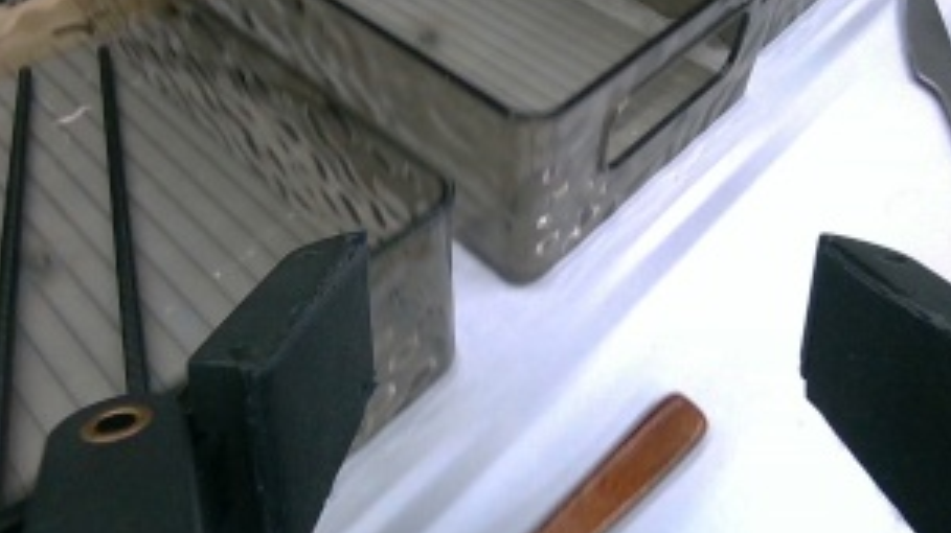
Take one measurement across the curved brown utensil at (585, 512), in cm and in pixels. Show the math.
Physical size ≈ 1.3 cm
Edges: (568, 495), (603, 530)
Apparent size = √((603 - 568)² + (530 - 495)²) = 49 px
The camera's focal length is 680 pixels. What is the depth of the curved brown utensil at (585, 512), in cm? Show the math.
Depth = focal length × physical size / apparent size = 680 × 1.3 / 49 = 18.0 cm
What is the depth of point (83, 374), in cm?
20.5
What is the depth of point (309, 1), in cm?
21.4
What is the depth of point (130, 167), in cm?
25.9
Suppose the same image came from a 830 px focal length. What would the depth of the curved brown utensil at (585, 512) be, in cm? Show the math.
Depth = focal length × physical size / apparent size = 830 × 1.3 / 49 = 22.0 cm
